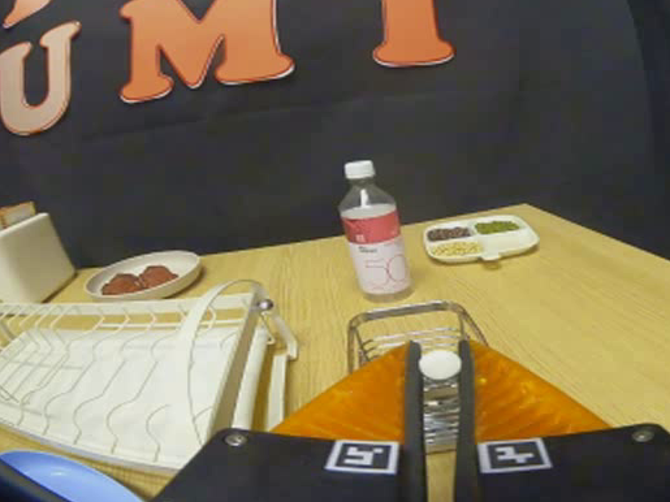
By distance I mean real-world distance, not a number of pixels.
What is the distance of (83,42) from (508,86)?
32.85 inches

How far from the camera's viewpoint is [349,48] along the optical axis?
654 millimetres

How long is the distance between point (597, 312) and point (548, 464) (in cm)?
36.0

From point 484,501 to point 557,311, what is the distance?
0.374 m

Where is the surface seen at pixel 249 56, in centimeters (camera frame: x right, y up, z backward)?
(-16.3, 37.2, -65.4)

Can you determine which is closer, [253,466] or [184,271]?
[253,466]

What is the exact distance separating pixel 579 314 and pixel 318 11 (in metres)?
0.668

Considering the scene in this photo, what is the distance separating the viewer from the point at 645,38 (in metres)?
0.602

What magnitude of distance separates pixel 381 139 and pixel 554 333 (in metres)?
0.502

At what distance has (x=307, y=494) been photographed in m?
0.065

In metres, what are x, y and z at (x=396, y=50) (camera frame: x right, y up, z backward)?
(0.093, 0.397, -0.656)

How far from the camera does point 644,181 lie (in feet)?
2.461

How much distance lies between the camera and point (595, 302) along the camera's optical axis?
0.371 m

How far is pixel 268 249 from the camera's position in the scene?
77.0cm

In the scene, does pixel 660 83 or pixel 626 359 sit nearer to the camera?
pixel 626 359

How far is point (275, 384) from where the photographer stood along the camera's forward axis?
0.342m

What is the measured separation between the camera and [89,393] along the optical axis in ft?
1.149

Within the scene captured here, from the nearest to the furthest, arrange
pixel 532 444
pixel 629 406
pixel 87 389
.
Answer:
1. pixel 532 444
2. pixel 629 406
3. pixel 87 389

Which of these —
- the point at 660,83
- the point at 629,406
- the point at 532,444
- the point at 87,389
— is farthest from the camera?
the point at 660,83

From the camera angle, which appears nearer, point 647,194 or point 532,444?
point 532,444

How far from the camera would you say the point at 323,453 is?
77mm

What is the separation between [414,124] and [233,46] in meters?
0.361

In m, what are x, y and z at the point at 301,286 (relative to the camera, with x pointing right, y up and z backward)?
(-0.047, -0.056, -0.577)
